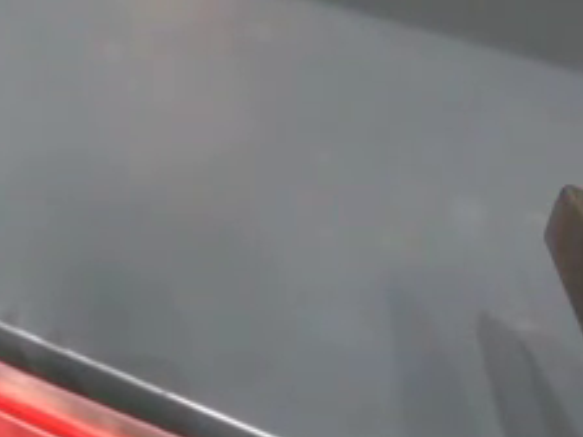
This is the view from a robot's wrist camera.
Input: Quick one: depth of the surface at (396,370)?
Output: I'd say 0.168 m.
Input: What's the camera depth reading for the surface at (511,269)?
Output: 0.187 m or so.
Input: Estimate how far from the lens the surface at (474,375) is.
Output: Maybe 0.170 m.
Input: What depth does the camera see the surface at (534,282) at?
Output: Looks like 0.186 m.
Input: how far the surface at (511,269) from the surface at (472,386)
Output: Somewhere around 0.030 m.
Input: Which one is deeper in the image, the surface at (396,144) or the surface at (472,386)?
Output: The surface at (396,144) is further away.
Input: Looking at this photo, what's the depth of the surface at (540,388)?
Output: Approximately 0.170 m.
